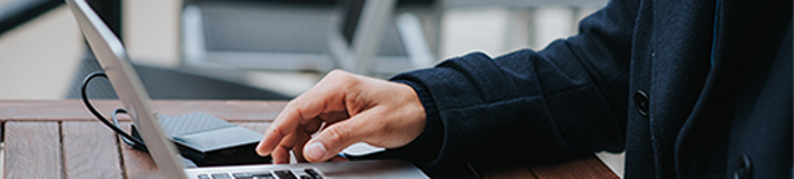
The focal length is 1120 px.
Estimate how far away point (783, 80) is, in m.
1.03
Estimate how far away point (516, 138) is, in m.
1.27
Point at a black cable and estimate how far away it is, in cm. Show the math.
Location: (105, 120)
Opposite edges: (83, 80), (144, 149)
Apparent span = sqrt((144 - 83)**2 + (149 - 80)**2) = 92 px
True span ~ 10.0 cm
Depth = focal length * true span / apparent span = 1120 * 10.0 / 92 = 121.7 cm
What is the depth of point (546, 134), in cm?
129.3
